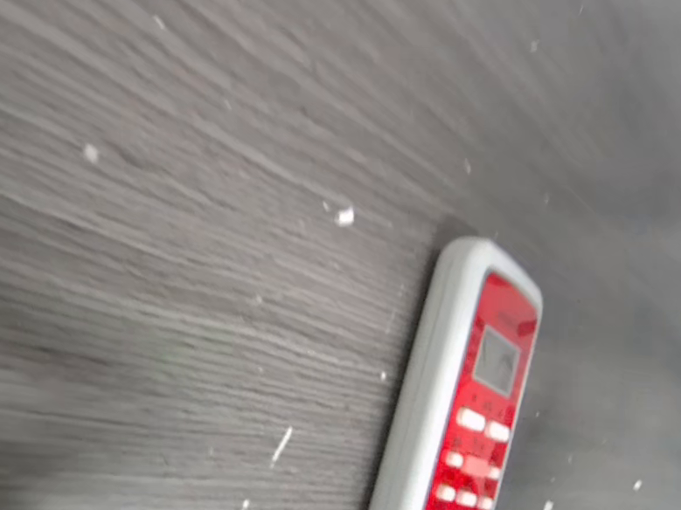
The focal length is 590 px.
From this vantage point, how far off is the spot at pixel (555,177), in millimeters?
256
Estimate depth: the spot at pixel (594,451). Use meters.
0.319
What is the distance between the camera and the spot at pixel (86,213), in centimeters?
10.0
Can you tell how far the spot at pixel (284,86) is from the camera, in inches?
5.4
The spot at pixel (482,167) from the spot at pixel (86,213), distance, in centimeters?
14.2
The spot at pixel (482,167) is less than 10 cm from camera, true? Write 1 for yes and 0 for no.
0
